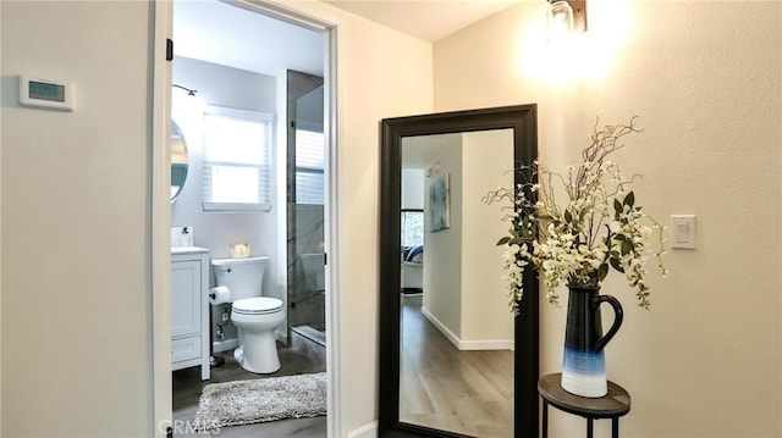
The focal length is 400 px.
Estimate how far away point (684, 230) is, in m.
1.388
